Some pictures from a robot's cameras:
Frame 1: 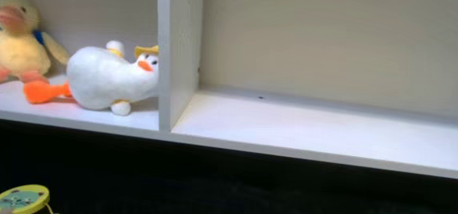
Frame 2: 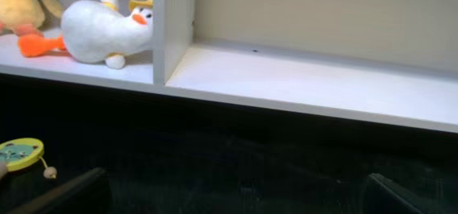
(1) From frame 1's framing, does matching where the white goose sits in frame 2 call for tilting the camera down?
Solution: yes
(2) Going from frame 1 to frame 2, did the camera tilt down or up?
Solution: down
